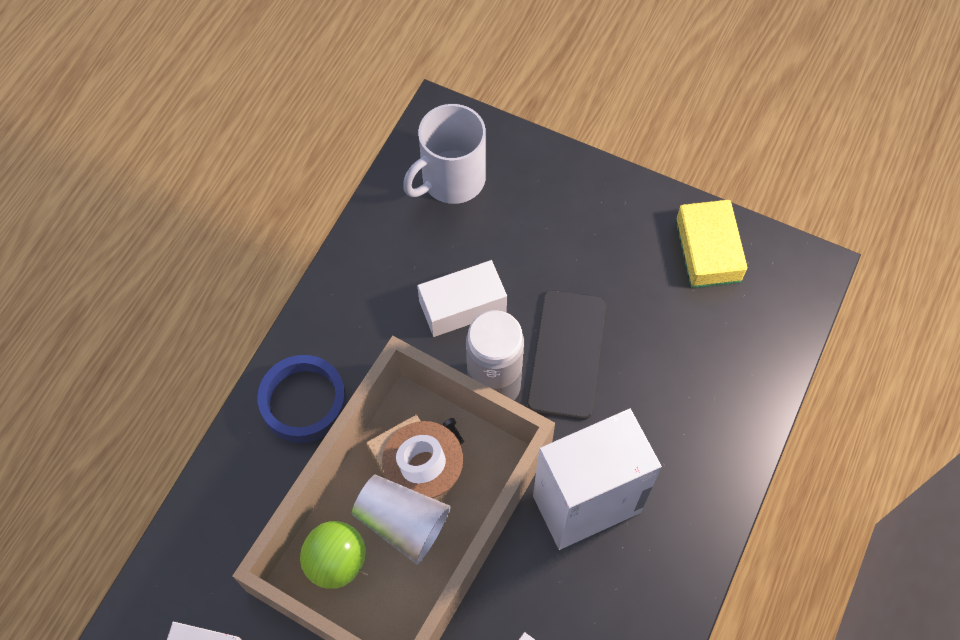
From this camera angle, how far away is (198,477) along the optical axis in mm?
1263

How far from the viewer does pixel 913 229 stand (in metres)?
2.326

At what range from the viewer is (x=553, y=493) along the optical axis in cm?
112.5

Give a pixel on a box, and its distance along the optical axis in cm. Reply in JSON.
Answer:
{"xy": [594, 478], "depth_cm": 108.9}

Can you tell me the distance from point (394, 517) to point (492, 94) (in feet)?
4.848

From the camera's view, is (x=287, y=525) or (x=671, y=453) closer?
(x=287, y=525)

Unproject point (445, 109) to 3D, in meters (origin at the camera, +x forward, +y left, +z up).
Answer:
(1.353, 0.040, 0.246)

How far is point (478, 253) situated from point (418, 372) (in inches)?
7.34

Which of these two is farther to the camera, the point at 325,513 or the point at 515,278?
the point at 515,278

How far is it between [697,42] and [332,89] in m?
0.800

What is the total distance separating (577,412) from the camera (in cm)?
128.3

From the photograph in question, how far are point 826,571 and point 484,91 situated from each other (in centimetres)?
119.1

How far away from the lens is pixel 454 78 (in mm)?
2486

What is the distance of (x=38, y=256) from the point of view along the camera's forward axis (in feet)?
7.578

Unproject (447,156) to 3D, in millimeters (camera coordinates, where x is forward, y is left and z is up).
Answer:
(1429, 40, 202)

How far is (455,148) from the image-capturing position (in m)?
1.430

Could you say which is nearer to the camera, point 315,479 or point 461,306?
point 315,479

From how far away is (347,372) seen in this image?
1.314 meters
